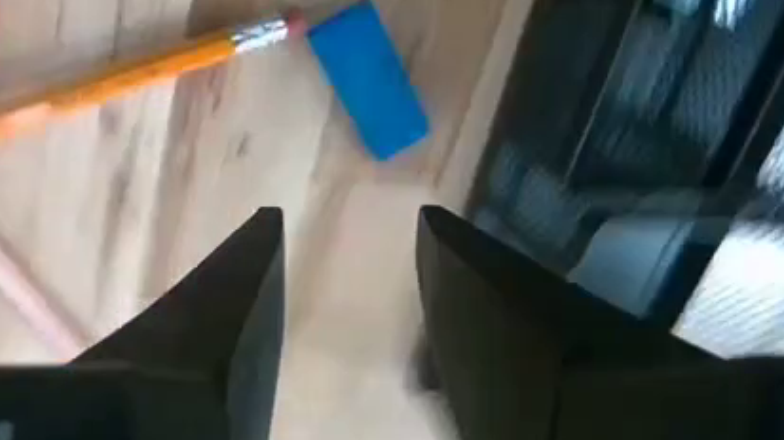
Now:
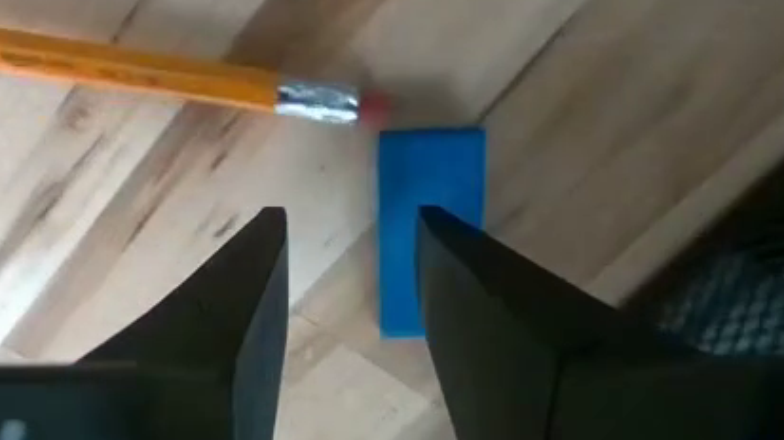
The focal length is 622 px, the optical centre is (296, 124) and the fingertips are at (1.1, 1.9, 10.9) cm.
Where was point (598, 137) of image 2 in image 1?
out of view
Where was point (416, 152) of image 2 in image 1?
[336, 35]
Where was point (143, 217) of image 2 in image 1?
[185, 167]
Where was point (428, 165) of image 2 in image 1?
[347, 40]
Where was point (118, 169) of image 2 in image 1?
[156, 142]
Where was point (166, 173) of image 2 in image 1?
[187, 129]
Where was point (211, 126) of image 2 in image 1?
[201, 82]
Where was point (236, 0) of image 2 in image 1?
out of view
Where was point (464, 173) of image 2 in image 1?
[372, 36]
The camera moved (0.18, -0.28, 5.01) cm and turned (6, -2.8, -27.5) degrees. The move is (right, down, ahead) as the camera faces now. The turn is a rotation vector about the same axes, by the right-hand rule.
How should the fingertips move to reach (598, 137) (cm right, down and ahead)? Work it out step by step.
Match in image 1: out of view, so can't triangulate
Estimated depth ~ 11.2 cm
Right of the camera = (x - centre x) * depth / focal length = (598 - 296) * 11.2 / 622 = 5.4 cm
Down from the camera = (y - centre y) * depth / focal length = (137 - 124) * 11.2 / 622 = 0.2 cm
Offset = (right, down, depth) - fingertips = (5.4, 0.2, 11.2) - (1.1, 1.9, 10.9) = (4.3, -1.7, 0.3) cm
Between the fingers? maybe
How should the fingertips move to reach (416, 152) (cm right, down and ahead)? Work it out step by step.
Match in image 1: (336, 35)
Lens distortion: small
With the camera's turn undone = (336, 35) rotated by (-6, 2.8, 27.5) degrees = (386, 134)
Disparity in x = 386 - 416 = -30 px
Pixels from centre = 386 - 296 = 90 px
Depth = (focal length * move right - pixels from centre * move ahead) / disparity = (622 * 0.18 - 90 * 5.01) / (-30) = (111.96 - 450.9) / (-30) = -338.94 / (-30) = 11.3 cm
Right of the camera = (x - centre x) * depth / focal length = (416 - 296) * 11.3 / 622 = 2.2 cm
Down from the camera = (y - centre y) * depth / focal length = (152 - 124) * 11.3 / 622 = 0.5 cm
Offset = (right, down, depth) - fingertips = (2.2, 0.5, 11.3) - (1.1, 1.9, 10.9) = (1.1, -1.4, 0.4) cm
Between the fingers? maybe
